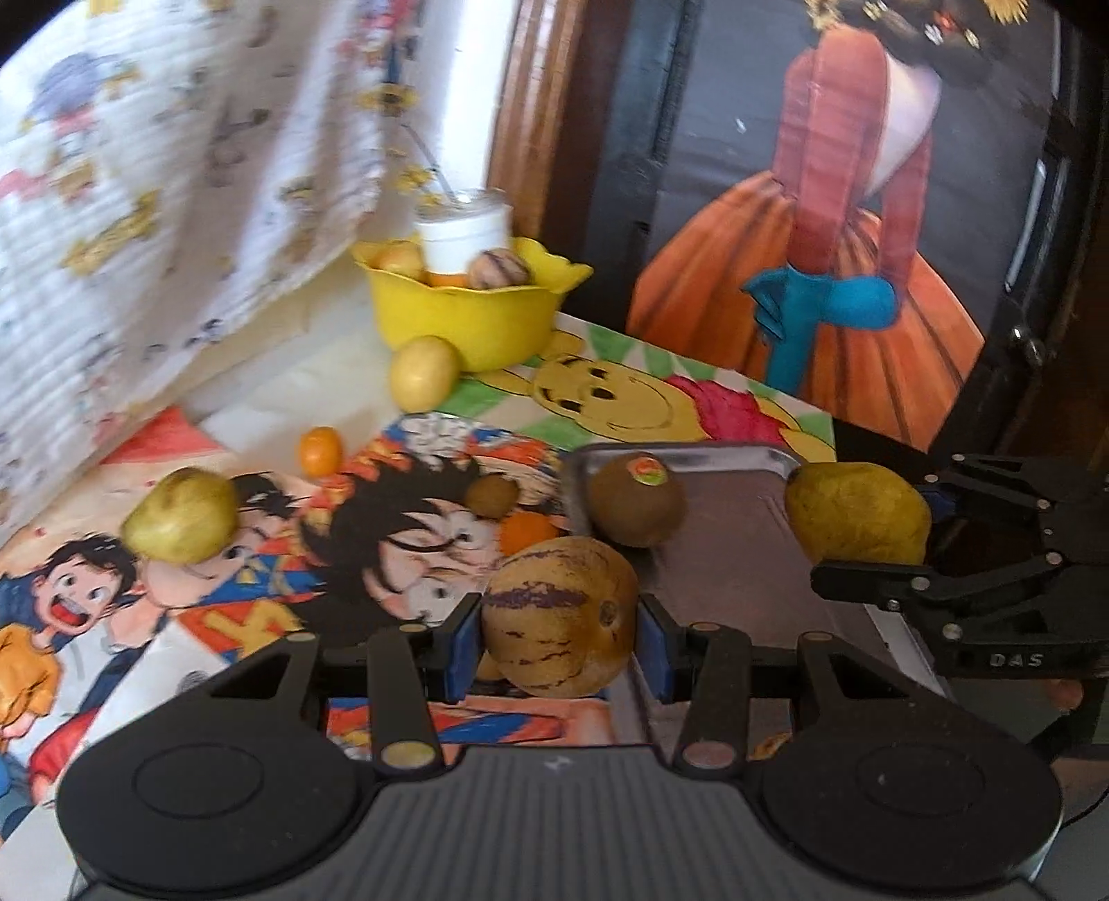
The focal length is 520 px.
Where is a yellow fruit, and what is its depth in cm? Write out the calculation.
Position in the image: (425, 370)
Opposite edges: (424, 336), (424, 412)
Span in pixels = 412 − 336 = 76 px
Real span ≈ 5.9 cm
Depth = focal length × real span / span in pixels = 520 × 5.9 / 76 = 40.4 cm
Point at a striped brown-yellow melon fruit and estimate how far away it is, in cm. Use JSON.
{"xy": [560, 601], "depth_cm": 12.9}
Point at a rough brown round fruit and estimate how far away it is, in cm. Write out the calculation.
Position in the image: (637, 502)
Opposite edges: (604, 466), (668, 538)
Span in pixels = √((668 − 604)² + (538 − 466)²) = 96 px
Real span ≈ 5.8 cm
Depth = focal length × real span / span in pixels = 520 × 5.8 / 96 = 31.4 cm
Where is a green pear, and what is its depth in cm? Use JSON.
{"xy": [186, 520], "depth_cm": 21.5}
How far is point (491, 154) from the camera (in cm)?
49.6
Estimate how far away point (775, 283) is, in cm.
69.0
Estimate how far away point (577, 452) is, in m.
0.370
